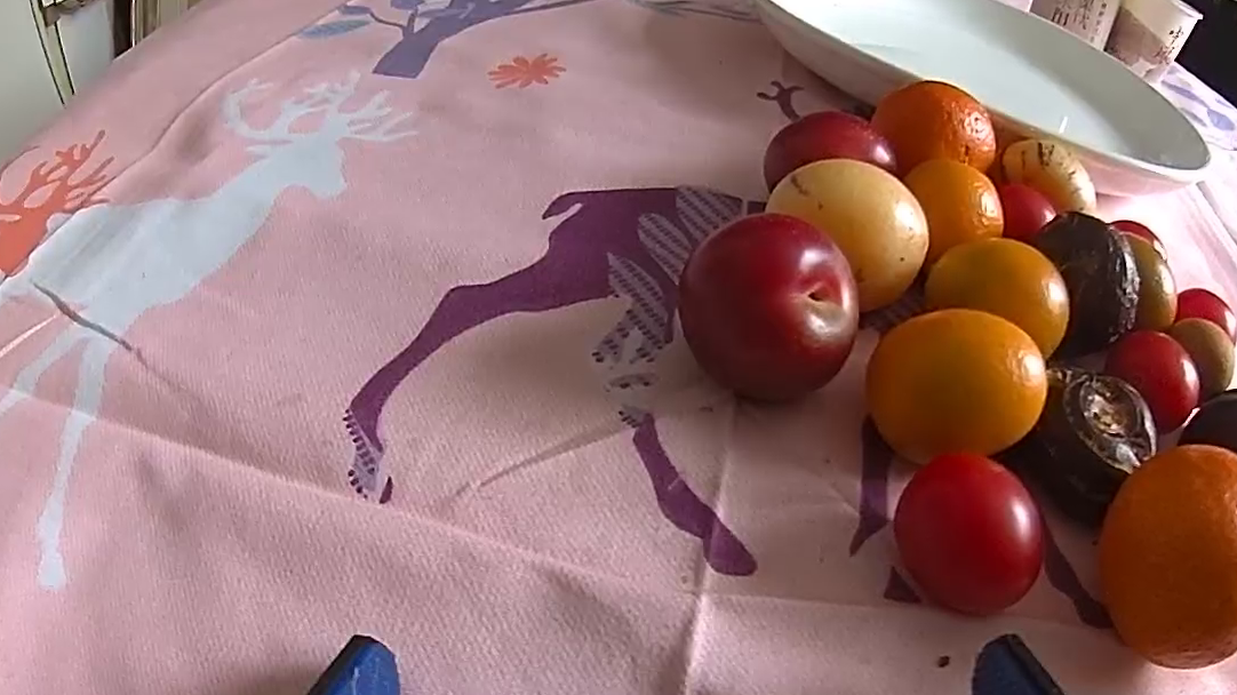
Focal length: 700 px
Query: If the small red tomato at (970, 528) started tipping sideways toward the red fruit at (766, 302), which side of the small red tomato at (970, 528), right or left as the camera sees it, would need a brace?
Result: left
Query: If this photo is mirrored horizontally, which side of the red fruit at (766, 302) will the small red tomato at (970, 528) be on, left or right?
Result: left
